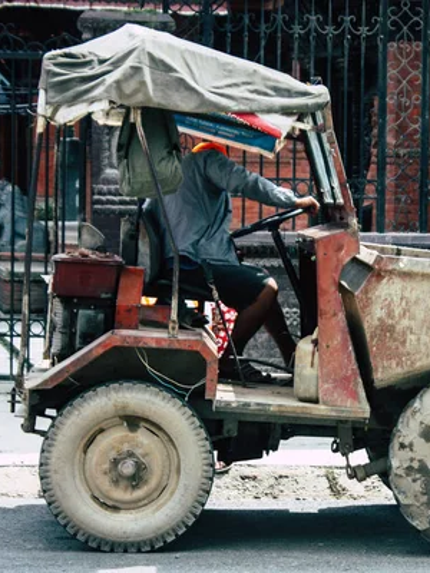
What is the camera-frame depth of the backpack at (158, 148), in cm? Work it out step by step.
Opposite edges: (149, 107), (149, 198)
True span across the view ≈ 39.3 cm
Span in the image = 198 - 107 = 91 px
Focal length ≈ 1440 px
Distance from the camera = focal length * true span / span in the image = 1440 * 39.3 / 91 = 621.9 cm
